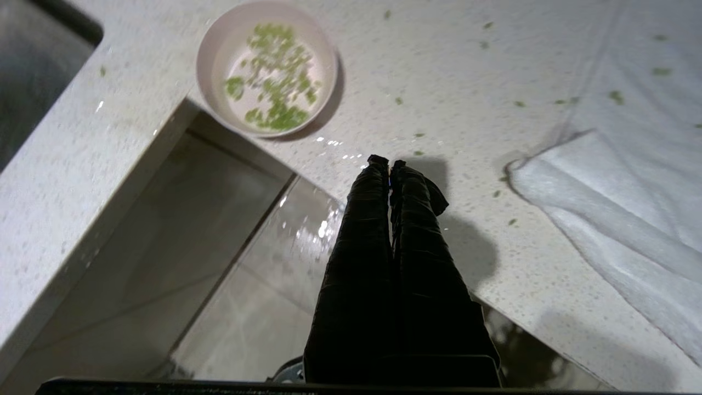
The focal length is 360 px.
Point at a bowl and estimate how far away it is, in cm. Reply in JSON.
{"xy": [227, 55], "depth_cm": 33.8}
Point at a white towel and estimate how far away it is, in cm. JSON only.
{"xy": [612, 182], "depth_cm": 31.4}
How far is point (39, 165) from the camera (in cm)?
33.9
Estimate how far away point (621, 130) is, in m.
0.344
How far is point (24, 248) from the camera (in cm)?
33.6
